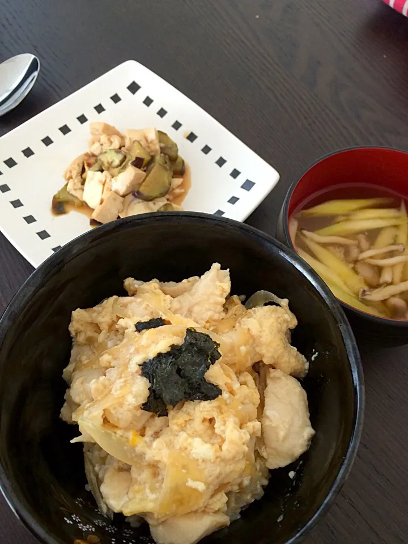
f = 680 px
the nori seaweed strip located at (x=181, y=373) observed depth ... 29.2 cm
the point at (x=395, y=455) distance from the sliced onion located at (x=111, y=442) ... 16.1 cm
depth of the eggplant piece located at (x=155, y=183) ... 43.1 cm
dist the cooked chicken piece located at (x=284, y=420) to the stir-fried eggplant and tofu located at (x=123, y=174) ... 19.9 cm
